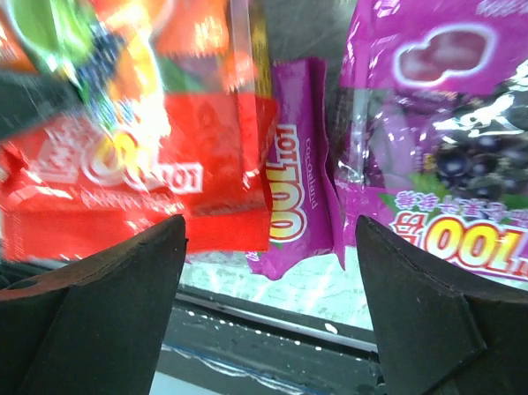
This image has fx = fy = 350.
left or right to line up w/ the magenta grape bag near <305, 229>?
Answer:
Confirmed: right.
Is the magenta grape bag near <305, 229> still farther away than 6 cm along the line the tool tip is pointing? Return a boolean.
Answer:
False
